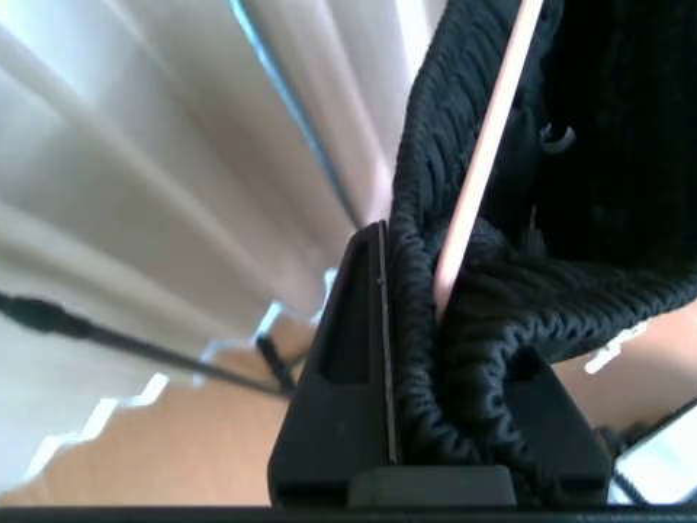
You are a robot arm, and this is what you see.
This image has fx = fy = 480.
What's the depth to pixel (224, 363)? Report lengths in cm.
135.8 cm
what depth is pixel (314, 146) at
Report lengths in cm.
84.0 cm
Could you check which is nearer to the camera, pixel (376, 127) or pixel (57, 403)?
pixel (376, 127)
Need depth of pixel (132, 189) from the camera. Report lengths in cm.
73.1 cm
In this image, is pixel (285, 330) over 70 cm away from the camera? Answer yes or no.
yes
